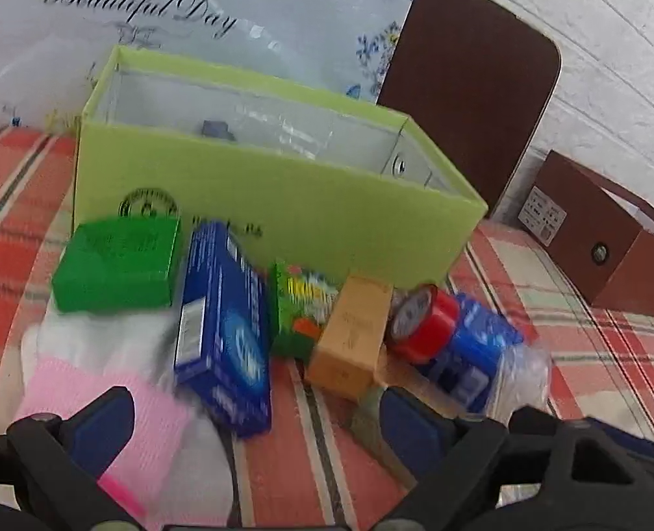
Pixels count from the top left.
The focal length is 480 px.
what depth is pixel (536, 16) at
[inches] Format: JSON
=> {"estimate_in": 18.5}
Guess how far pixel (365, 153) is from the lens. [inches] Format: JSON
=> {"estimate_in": 18.2}
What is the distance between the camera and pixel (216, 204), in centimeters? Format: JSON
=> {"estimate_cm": 28.4}
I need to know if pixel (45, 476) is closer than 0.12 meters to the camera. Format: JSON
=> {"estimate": true}
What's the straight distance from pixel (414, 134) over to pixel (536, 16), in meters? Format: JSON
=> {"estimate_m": 0.239}
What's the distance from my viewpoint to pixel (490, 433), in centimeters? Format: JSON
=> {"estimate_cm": 9.3}
